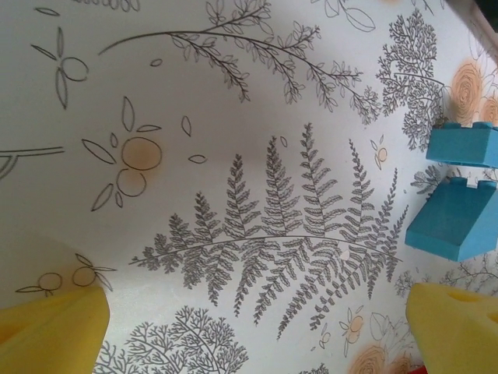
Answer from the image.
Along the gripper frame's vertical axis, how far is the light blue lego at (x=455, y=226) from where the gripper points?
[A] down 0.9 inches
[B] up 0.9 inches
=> A
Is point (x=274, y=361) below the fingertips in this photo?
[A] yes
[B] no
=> A
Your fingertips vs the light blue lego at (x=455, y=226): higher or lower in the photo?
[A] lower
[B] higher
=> A
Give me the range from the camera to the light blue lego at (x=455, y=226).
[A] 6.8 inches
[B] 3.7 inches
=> A
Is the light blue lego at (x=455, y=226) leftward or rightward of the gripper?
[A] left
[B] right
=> B
